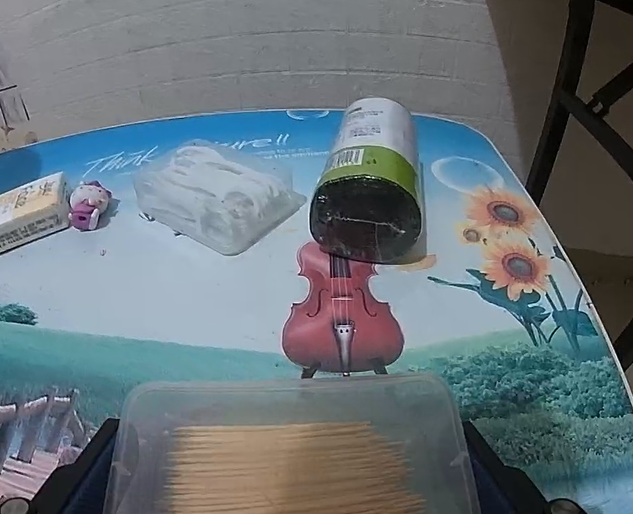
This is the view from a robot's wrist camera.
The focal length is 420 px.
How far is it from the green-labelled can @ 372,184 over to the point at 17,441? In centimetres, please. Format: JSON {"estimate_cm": 17}
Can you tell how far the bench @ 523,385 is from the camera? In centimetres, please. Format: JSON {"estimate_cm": 14}
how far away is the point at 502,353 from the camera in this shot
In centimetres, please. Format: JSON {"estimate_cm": 15}
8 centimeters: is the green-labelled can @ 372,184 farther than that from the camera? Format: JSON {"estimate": true}
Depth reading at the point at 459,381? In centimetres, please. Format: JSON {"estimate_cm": 14}
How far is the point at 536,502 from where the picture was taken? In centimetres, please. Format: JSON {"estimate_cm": 7}
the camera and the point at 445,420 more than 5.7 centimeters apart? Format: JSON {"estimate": true}
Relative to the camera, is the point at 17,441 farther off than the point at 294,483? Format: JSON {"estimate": true}
